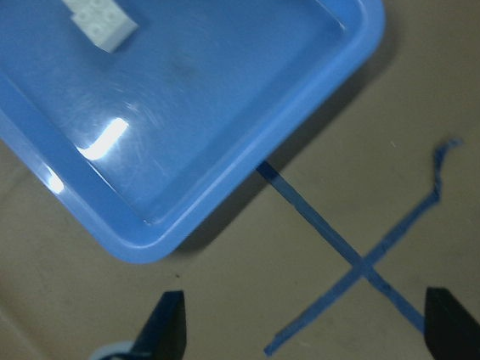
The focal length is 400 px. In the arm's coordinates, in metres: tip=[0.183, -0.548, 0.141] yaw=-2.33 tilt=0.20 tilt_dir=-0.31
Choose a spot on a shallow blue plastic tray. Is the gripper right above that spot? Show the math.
Shallow blue plastic tray: at (142, 134)
Where the gripper would land: (306, 243)
Offset right in the picture ≈ -0.129 m
Offset up in the picture ≈ 0.088 m
Picture right, in the arm's axes = (cos(yaw), sin(yaw)) = (cos(-2.33), sin(-2.33)) = (-0.688, -0.725)
Picture up, in the arm's axes = (-sin(yaw), cos(yaw)) = (0.725, -0.688)
Move = offset right × picture right + offset up × picture up = -0.129 × (-0.688, -0.725) + 0.088 × (0.725, -0.688) = (0.153, 0.033) m
New position = tip + move = (0.183, -0.548) + (0.153, 0.033) = (0.336, -0.515) m
Length of the move = √(0.153² + 0.033²) = 0.157 m
Lined up (within 0.02 m)? 0.157 ≥ 0.02, so no
